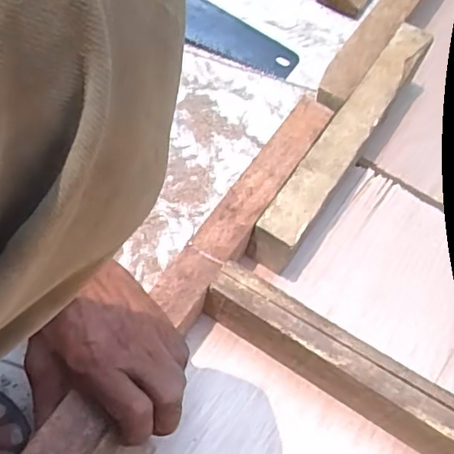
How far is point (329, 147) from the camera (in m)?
0.529
